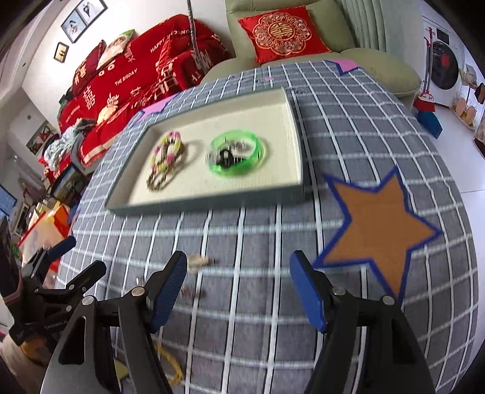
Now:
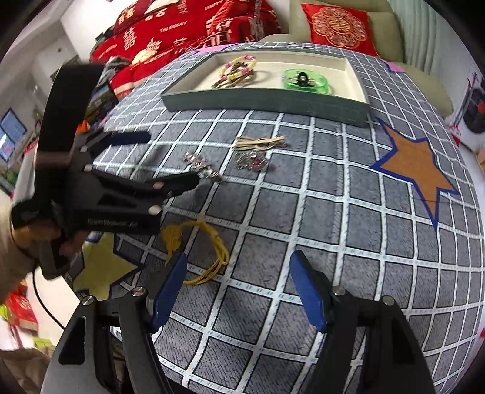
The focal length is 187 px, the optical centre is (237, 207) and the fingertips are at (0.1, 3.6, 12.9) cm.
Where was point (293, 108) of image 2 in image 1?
[220, 203]
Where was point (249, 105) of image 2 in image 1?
[180, 207]
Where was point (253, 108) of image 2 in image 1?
[183, 209]
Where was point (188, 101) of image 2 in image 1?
[127, 212]
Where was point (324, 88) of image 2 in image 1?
[256, 154]
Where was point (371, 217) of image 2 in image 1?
[304, 331]
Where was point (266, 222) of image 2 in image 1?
[205, 344]
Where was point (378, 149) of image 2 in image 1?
[322, 234]
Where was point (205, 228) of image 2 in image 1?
[162, 352]
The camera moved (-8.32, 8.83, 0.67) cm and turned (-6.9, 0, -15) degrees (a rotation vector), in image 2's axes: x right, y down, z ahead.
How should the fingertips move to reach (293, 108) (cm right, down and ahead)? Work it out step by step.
Match in image 1: (220, 203)
Lens distortion: too large to triangulate
Depth by eye: about 19.2 cm
Right of the camera: about 6.6 cm
Down from the camera: about -11.7 cm
From the fingertips = (right, down, depth) - fingertips = (6.6, -11.7, 19.2) - (0.1, 3.6, 12.9) = (6.5, -15.3, 6.3) cm
Is that point where the fingertips would close? no
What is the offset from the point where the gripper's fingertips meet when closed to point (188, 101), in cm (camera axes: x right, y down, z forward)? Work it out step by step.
Match in image 1: (127, 212)
Lens distortion: too large to triangulate
Depth by eye: about 23.1 cm
Right of the camera: about -7.1 cm
Down from the camera: about -15.2 cm
From the fingertips = (right, down, depth) - fingertips = (-7.1, -15.2, 23.1) - (0.1, 3.6, 12.9) = (-7.2, -18.8, 10.2) cm
Is that point where the fingertips would close? no
